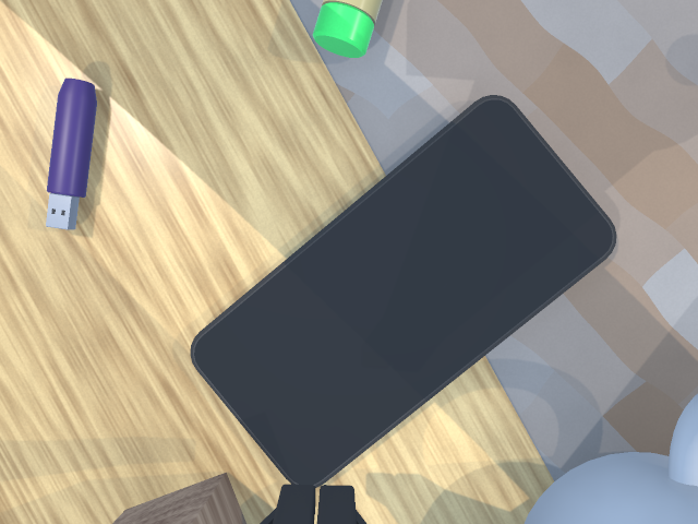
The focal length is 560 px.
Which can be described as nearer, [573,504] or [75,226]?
[573,504]

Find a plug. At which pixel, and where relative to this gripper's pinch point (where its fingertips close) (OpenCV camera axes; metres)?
(70, 152), offset (-0.088, -0.104, 0.037)

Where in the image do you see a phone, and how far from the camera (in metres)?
(402, 292), 0.191 metres

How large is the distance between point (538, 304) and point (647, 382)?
5.1 centimetres

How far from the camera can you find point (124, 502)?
0.683 feet

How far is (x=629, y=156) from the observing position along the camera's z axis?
7.65 inches

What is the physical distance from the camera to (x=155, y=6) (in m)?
0.201

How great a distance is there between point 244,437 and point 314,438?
0.028 meters

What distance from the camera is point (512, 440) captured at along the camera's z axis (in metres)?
0.200

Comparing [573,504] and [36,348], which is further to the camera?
[36,348]

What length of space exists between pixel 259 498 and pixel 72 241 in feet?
0.384

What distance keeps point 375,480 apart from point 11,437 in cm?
13.8

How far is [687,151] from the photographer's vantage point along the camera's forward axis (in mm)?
193

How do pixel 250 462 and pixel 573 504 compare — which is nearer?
pixel 573 504

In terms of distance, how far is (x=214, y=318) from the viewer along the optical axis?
8.02 inches

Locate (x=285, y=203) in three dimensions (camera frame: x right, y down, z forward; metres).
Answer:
(-0.023, -0.021, 0.201)

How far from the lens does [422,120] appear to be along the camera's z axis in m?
0.198

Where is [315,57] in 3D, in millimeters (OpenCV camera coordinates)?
(-12, -73, 198)

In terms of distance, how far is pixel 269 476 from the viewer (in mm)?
205
